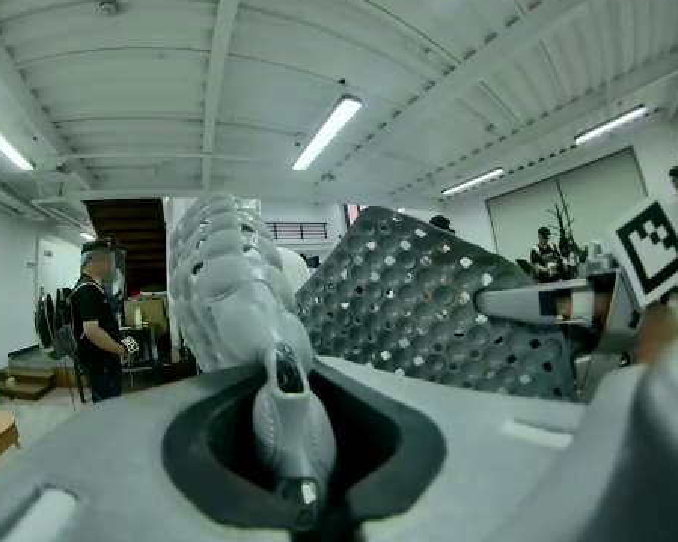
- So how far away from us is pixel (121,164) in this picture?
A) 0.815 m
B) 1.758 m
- B
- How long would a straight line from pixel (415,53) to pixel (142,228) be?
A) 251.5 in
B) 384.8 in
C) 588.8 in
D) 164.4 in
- D
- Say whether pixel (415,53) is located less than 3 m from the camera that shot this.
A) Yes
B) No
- A
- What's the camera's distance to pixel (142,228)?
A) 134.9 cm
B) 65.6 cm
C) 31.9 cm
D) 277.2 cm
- D
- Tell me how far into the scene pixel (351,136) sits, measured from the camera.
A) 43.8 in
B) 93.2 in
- B
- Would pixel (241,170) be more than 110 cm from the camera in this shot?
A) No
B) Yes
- B
